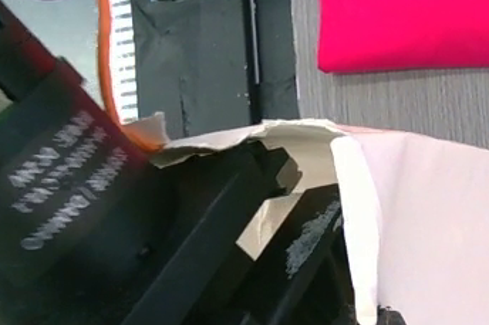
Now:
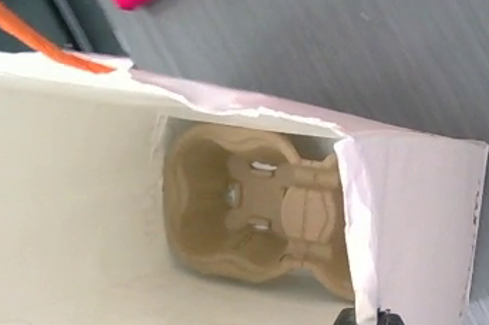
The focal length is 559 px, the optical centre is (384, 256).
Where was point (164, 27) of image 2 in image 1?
[343, 98]
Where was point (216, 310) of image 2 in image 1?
out of view
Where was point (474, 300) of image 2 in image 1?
out of view
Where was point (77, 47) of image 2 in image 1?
[251, 71]
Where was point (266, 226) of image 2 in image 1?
hidden
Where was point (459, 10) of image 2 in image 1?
out of view
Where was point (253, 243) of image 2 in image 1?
out of view
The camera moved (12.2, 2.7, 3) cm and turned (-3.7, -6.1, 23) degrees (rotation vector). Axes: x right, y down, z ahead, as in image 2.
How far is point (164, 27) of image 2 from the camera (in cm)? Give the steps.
Same point in image 1: (343, 98)
Lens distortion: small
Without the rotation = (343, 98) rotated by (3.7, 6.1, -23) degrees = (334, 78)
Shift in x = 334 − 164 = 170 px
Pixels from centre = 334 − 384 = -50 px
Depth = (focal length × move right − pixels from centre × move ahead) ÷ shift = (559 × 12.2 − (-50) × 3) ÷ 170 = (6819.8 − (-150)) ÷ 170 = 6969.8 ÷ 170 = 41.0 cm
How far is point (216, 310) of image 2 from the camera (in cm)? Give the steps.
Same point in image 1: out of view, so can't triangulate
Depth ≈ 33.2 cm
